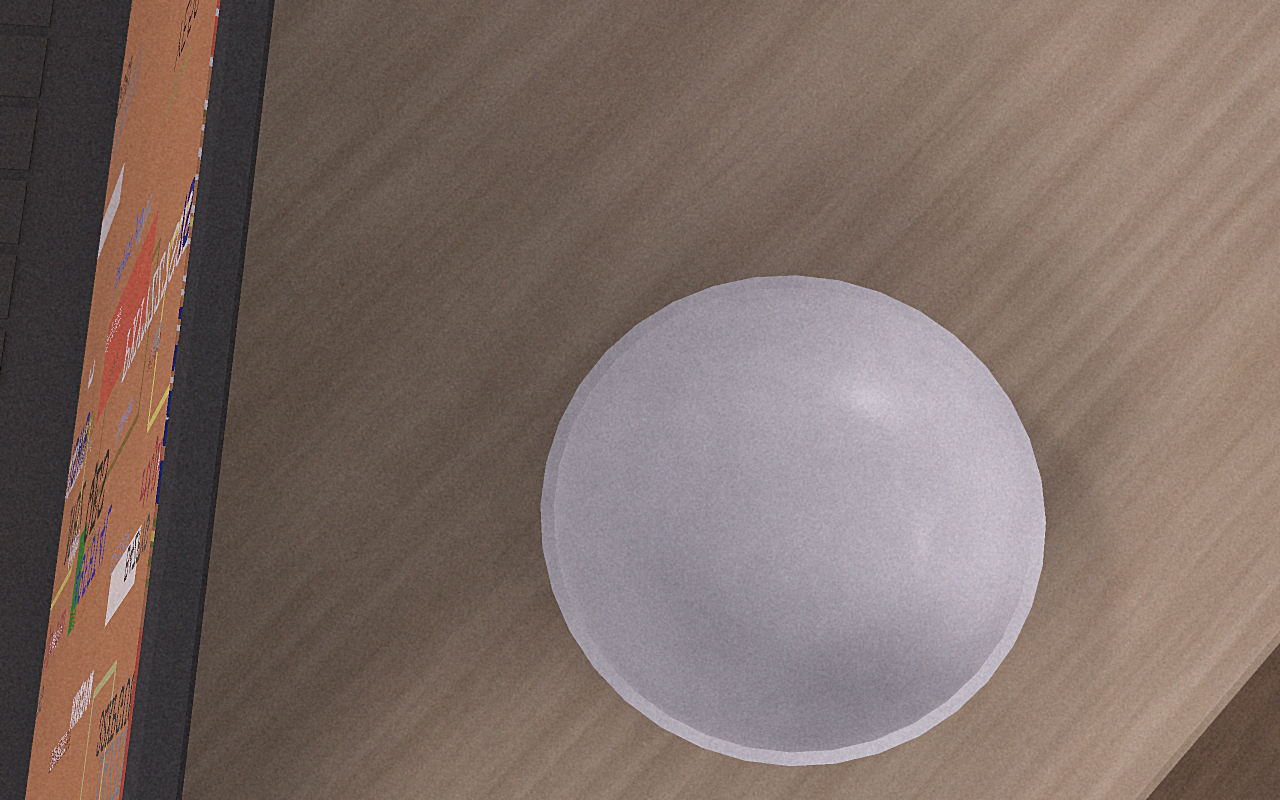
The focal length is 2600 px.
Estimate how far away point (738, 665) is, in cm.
60.9
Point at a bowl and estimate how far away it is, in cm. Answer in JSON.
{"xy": [793, 520], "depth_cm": 61.9}
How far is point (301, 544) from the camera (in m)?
0.620
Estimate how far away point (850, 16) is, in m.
0.662
